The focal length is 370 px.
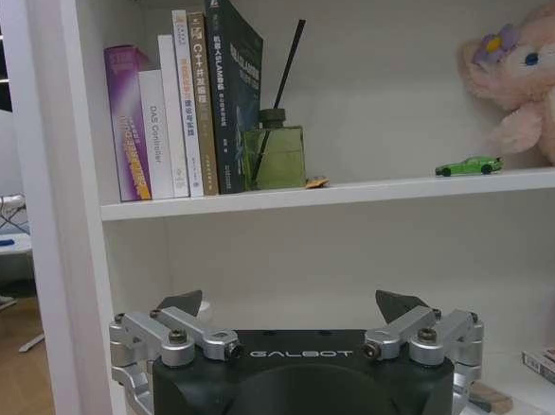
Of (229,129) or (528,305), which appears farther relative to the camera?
(528,305)

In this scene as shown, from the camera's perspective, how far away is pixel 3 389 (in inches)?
80.85

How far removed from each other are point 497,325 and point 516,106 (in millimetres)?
397

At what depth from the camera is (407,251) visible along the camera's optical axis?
27.00 inches

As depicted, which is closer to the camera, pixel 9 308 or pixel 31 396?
pixel 31 396

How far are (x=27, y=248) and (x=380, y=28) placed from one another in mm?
2738

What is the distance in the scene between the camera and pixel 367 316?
0.698m

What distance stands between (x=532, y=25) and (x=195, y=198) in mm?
575

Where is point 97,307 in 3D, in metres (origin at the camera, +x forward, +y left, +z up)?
(0.703, 0.347, -0.193)

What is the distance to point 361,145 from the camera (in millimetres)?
669

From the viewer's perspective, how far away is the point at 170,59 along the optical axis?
0.476 metres

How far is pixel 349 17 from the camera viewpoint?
648 mm

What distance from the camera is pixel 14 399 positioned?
1952 mm

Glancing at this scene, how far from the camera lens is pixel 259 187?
555 mm

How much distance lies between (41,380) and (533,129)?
2611mm

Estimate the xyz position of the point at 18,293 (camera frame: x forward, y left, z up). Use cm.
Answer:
(376.6, 268.4, -89.4)

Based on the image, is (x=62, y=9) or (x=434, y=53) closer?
(x=62, y=9)

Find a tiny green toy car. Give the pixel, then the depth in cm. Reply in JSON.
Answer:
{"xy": [468, 165], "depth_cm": 50.3}
